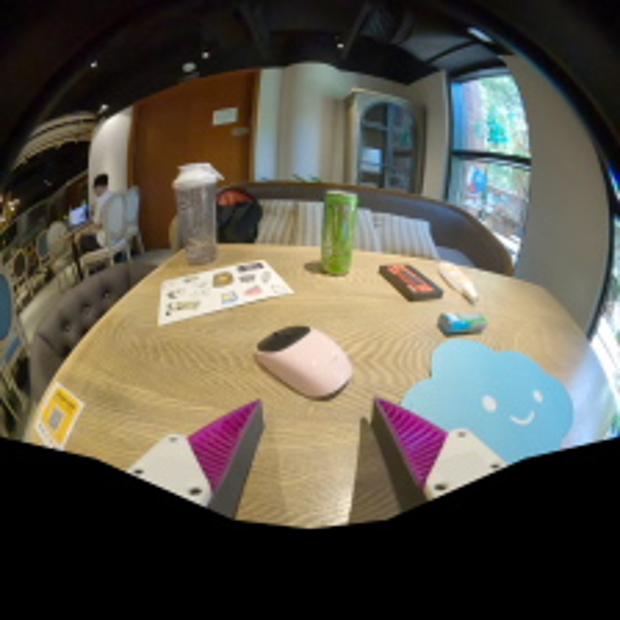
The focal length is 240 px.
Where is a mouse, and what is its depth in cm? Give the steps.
Location: (305, 361)
Edge pixels: (285, 380), (328, 337)
Size in pixels = √((328 - 285)² + (380 - 337)²) = 61 px
Actual size ≈ 6.0 cm
Distance from the camera = focal length × actual size / size in pixels = 240 × 6.0 / 61 = 23.6 cm
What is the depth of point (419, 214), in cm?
129.3
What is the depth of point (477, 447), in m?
0.072
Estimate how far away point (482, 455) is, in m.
0.065
